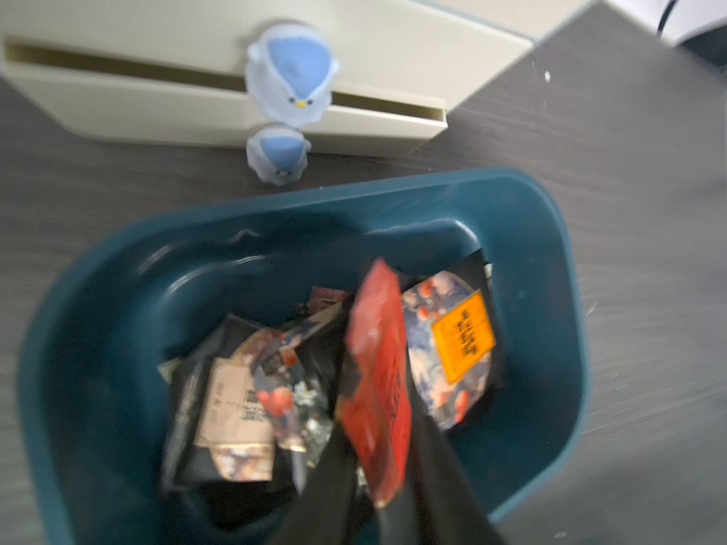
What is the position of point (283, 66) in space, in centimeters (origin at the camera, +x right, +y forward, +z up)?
(-2.4, 9.3, 5.9)

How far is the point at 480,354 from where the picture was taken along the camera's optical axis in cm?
19.0

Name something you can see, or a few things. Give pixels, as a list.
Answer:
- red tea bag (380, 359)

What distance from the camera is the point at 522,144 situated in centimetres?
25.8

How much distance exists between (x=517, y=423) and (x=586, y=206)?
0.704 feet

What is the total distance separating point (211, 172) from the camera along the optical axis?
0.166 m

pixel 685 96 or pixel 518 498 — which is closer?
pixel 518 498

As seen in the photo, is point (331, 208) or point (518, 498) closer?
point (331, 208)

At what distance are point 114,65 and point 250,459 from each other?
0.154 m

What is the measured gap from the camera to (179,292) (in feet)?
0.519

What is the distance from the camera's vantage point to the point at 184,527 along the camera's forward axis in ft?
0.481

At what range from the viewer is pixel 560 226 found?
0.179 m

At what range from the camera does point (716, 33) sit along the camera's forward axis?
1.221 feet

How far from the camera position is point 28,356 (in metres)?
0.089

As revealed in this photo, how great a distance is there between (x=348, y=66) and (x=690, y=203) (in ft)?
1.647

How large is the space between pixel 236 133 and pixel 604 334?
0.358 m

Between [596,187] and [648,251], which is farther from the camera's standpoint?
[648,251]

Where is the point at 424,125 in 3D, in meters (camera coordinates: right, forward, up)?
(0.033, 0.159, 0.073)
